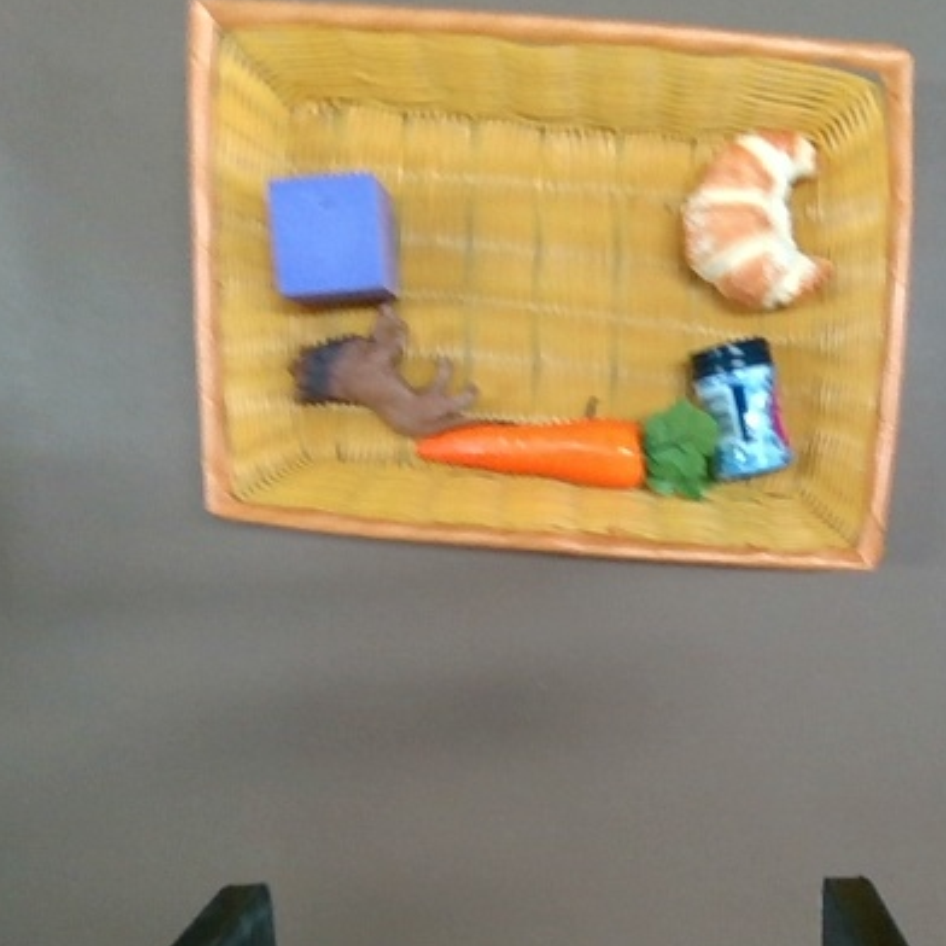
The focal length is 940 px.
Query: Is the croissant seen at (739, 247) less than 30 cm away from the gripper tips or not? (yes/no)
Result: no
